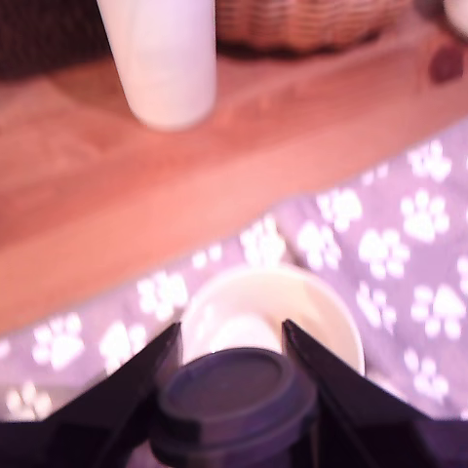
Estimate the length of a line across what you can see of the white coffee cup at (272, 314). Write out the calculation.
Physical size ≈ 7.7 cm
Edges: (187, 310), (352, 319)
Size in pixels = √((352 - 187)² + (319 - 310)²) = 165 px
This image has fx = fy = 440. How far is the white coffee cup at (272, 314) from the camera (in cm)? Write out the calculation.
Depth = focal length × physical size / size in pixels = 440 × 7.7 / 165 = 20.5 cm
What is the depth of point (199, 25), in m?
0.26
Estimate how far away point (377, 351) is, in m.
0.25
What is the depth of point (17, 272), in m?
0.29
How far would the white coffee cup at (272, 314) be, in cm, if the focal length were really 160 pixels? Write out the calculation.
Depth = focal length × physical size / size in pixels = 160 × 7.7 / 165 = 7.5 cm
